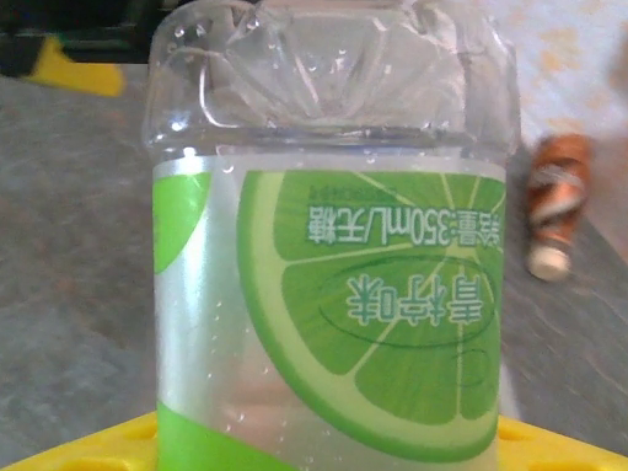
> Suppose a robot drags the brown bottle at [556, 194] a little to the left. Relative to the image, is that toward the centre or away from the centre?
toward the centre
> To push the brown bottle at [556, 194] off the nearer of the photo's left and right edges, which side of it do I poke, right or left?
left
